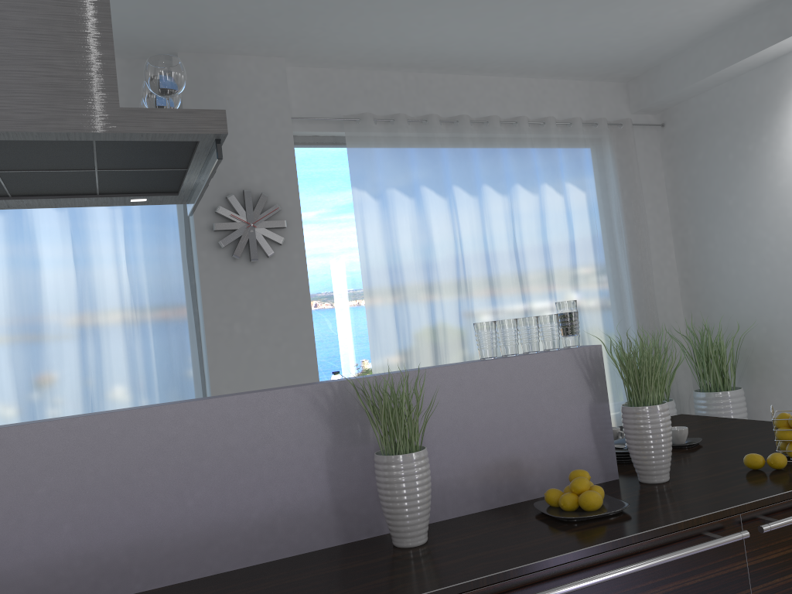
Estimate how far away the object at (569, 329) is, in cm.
231.2
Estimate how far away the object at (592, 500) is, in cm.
190.5
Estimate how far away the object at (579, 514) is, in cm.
195.2
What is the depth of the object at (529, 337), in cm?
224.9
